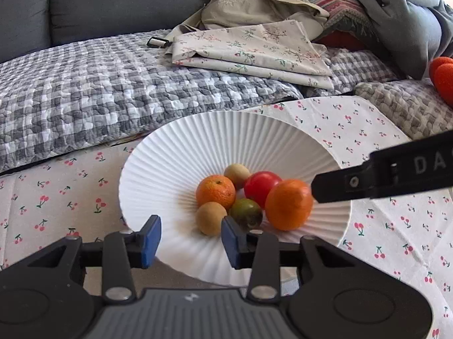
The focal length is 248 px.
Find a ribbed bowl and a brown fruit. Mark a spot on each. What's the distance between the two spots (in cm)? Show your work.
Ribbed bowl: pixel (180, 152), depth ≈ 26.6 cm
Brown fruit: pixel (211, 218), depth ≈ 19.3 cm
Gap across the image ≈ 6.2 cm
Depth gap = 26.6 − 19.3 = 7.3 cm
Total distance = √(gap across the image² + depth gap²) = √(6.2² + 7.3²) = 9.6 cm
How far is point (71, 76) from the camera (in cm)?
36.2
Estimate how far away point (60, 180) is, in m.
0.270
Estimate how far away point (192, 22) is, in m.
0.669
